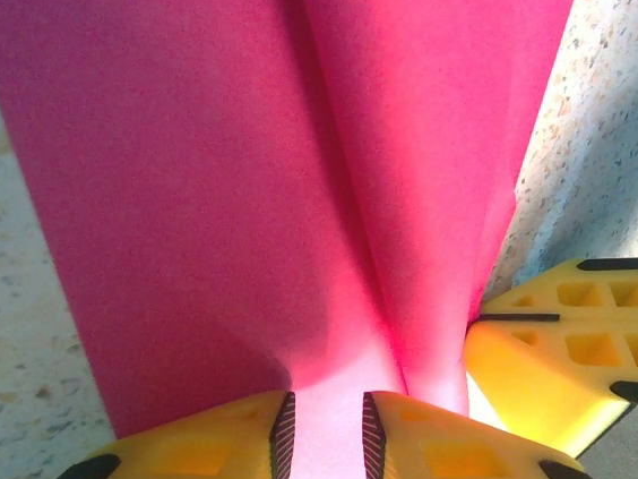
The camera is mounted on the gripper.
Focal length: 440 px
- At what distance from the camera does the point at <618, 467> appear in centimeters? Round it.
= 10
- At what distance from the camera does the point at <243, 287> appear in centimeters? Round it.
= 7
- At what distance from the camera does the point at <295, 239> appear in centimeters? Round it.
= 7
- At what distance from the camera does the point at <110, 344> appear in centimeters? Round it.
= 6
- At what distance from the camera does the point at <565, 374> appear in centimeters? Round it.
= 10
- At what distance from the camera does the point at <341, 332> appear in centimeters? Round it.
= 9
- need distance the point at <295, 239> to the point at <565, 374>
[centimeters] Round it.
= 7
